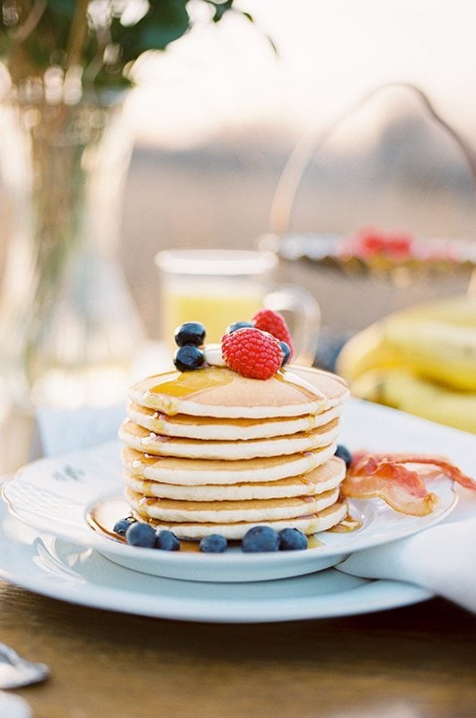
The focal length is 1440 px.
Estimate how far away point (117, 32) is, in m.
0.892
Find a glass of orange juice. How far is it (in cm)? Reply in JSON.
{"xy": [231, 294], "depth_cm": 97.8}
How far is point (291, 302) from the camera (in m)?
0.971
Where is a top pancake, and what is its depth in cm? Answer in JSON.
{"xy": [241, 392], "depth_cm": 59.3}
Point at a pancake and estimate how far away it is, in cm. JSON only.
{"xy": [226, 448], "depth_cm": 58.3}
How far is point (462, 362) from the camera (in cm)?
82.8
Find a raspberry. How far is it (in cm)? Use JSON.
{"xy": [252, 353], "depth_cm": 60.3}
